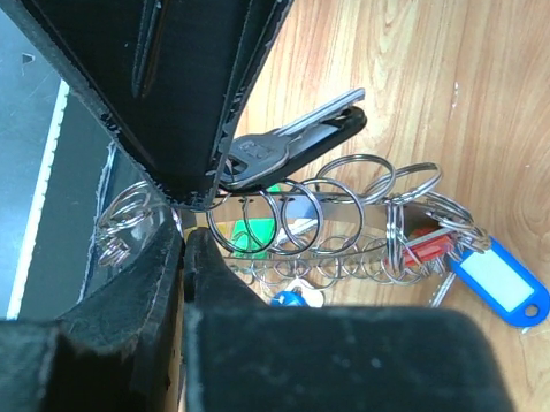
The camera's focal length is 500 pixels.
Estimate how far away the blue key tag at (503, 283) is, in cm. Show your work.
True size ≈ 2.2 cm
Opposite edges: (486, 302), (521, 265)
Size in pixels = √((521 − 486)² + (302 − 265)²) = 51 px
Depth = focal length × true size / size in pixels = 500 × 2.2 / 51 = 21.6 cm
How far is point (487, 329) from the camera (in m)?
0.22
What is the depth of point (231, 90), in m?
0.11
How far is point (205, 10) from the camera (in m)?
0.10
